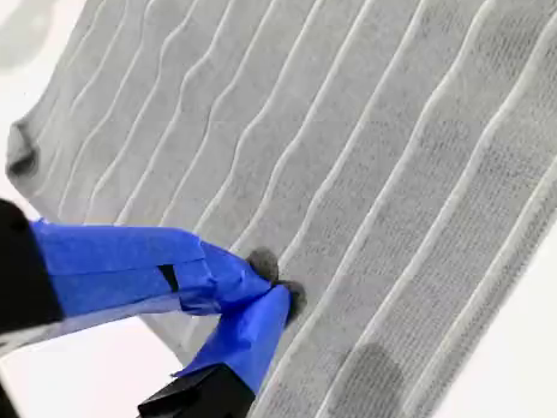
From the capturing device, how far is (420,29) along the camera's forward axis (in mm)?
206

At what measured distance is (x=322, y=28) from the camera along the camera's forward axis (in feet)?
0.76

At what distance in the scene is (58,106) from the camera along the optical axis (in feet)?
1.10

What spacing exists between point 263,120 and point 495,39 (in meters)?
0.10

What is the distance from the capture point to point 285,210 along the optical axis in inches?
8.90

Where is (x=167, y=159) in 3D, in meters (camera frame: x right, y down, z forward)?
(-0.054, -0.024, 0.272)

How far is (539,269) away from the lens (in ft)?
0.55

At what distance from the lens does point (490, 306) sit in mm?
173

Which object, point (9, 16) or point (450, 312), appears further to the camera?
point (9, 16)

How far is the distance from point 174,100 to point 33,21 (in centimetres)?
15.5

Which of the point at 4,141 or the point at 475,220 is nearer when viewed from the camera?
the point at 475,220

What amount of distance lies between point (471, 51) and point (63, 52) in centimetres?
25.0

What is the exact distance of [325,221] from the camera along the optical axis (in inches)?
8.42

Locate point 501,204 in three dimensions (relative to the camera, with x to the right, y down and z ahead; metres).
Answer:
(0.074, -0.002, 0.177)

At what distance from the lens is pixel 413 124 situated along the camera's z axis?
0.20 metres

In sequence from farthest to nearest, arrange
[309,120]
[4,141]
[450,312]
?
1. [4,141]
2. [309,120]
3. [450,312]

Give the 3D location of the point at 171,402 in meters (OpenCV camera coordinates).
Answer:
(-0.019, 0.034, 0.095)

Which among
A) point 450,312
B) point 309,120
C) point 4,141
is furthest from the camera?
point 4,141

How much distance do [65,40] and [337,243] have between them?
23.3 cm

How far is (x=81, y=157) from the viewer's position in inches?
12.30

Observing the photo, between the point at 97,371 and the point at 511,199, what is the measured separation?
8.30 inches

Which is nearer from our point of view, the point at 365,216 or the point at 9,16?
the point at 365,216
